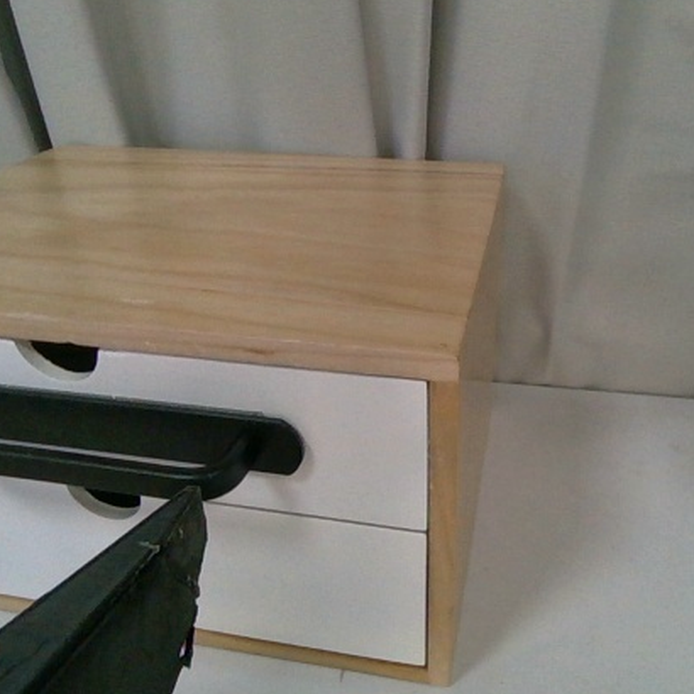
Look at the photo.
What is the remaining forward travel for the fingers to reach the drawer at (354, 429), in m?
Answer: 0.147 m or so.
I need the approach-axis distance from the fingertips to the black bar handle at (77, 432). [m]
Answer: Close to 0.158 m.
Check whether the black bar handle at (77, 432) lies right of the TCP. Return a boolean.
Answer: False
left or right to line up w/ the drawer at (354, 429)?
Answer: Left for the drawer at (354, 429).
